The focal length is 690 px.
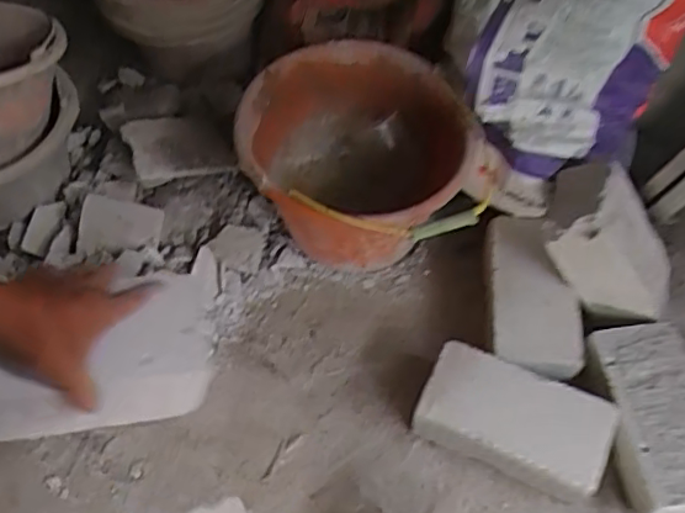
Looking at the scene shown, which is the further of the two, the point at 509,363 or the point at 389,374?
the point at 389,374

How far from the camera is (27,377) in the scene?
1.925 ft

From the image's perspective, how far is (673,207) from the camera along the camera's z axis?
928 millimetres

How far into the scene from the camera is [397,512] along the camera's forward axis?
2.576 feet

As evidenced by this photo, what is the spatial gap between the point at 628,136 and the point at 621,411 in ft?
1.026

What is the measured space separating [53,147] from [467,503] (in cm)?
66.2

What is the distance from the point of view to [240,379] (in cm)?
86.3

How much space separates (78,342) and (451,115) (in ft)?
1.683

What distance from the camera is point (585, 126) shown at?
798 millimetres

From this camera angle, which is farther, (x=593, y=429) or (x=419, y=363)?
(x=419, y=363)

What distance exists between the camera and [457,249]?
36.70 inches

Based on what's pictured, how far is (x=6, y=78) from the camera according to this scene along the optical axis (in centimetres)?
80.7

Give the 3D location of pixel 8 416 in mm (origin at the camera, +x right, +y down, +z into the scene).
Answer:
(-297, 141, 612)

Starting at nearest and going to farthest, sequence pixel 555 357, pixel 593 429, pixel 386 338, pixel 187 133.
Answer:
pixel 593 429, pixel 555 357, pixel 386 338, pixel 187 133

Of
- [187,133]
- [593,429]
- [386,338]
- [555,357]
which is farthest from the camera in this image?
[187,133]

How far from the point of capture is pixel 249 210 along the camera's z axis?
0.963 meters

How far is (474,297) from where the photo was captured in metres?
0.851

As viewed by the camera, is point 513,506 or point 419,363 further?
point 419,363

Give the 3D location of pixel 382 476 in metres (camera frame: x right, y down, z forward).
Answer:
(0.046, 0.251, 0.789)

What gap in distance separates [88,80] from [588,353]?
862 mm

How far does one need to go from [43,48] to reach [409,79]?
0.437 meters

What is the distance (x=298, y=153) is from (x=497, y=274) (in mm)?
306

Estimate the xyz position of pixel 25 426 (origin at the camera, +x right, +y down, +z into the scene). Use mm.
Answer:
(-284, 151, 617)
